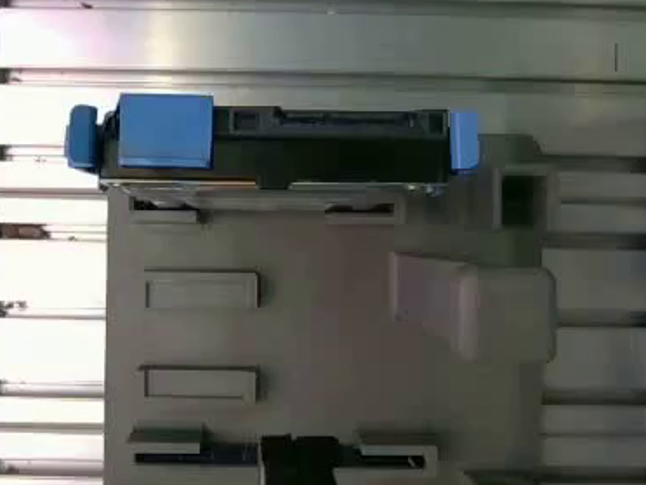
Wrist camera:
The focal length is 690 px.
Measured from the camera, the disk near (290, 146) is 19.7 cm away.
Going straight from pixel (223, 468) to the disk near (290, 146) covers 18.1 cm.
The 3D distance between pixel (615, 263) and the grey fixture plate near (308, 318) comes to 16.1 cm.
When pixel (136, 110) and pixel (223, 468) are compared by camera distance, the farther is pixel (223, 468).
